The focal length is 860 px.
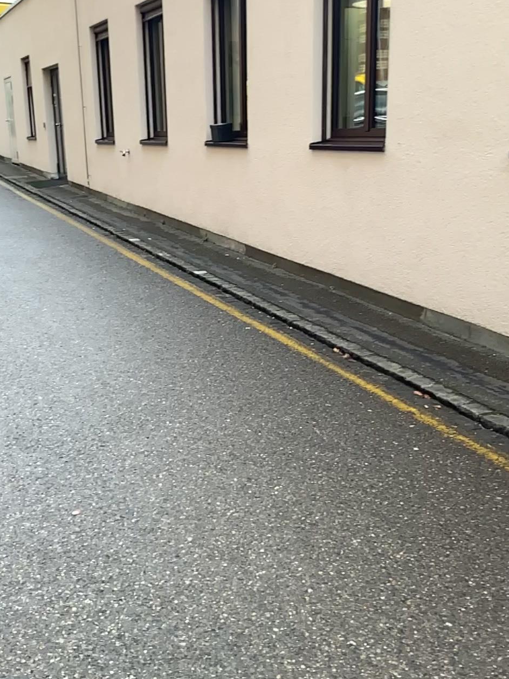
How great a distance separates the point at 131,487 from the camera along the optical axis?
3.59 m

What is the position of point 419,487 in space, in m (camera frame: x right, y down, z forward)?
(0.71, 0.64, 3.71)

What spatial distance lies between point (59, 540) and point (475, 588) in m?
1.49

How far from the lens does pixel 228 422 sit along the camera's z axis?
4385 millimetres

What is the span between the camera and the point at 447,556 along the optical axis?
10.2 feet

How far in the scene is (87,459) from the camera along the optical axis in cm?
387

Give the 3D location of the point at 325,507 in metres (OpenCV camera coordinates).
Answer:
(0.29, 0.68, 3.48)

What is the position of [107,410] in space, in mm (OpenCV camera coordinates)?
(-772, 374, 4482)

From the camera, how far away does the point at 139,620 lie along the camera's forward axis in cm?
265

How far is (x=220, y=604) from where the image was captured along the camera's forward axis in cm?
275

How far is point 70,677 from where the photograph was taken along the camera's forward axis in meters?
2.36

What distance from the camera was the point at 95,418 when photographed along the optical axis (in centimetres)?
437

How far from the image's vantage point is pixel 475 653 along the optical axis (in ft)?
8.35
